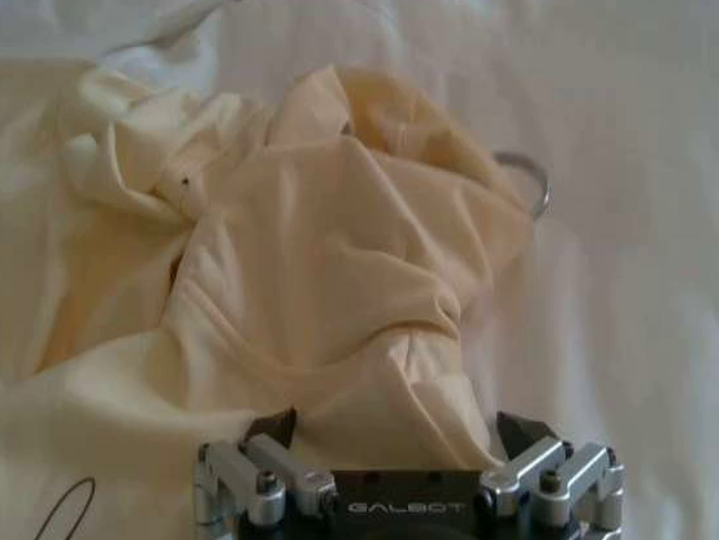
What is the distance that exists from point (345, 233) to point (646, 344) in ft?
0.544

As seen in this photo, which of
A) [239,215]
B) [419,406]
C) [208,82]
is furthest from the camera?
[208,82]

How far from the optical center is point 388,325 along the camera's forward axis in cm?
19.5

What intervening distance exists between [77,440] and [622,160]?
0.349 meters

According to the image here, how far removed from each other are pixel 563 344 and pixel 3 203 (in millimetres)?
356

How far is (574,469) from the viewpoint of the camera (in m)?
0.129

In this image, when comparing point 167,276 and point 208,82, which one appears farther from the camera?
point 208,82

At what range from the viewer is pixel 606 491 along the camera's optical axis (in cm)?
14.3

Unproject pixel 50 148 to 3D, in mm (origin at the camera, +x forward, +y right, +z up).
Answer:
(320, -229, 67)

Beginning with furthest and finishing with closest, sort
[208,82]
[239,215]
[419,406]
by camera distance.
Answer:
[208,82] > [239,215] > [419,406]

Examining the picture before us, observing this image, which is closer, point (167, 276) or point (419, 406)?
point (419, 406)

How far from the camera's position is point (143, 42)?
0.466m

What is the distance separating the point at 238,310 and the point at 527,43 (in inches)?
13.60

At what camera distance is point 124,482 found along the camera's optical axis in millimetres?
176

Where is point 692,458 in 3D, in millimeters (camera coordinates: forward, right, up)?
(184, 152, -64)

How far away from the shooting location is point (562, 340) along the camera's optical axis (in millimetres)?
222

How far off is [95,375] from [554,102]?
0.349 metres

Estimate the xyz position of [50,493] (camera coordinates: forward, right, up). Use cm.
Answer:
(17.4, -12.7, -6.9)

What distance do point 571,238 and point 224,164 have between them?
216 mm

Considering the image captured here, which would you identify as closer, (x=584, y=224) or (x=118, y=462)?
(x=118, y=462)

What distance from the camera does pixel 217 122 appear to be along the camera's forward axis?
0.268 meters

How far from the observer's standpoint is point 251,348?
20.3 centimetres

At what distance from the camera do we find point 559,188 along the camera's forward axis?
0.289 metres
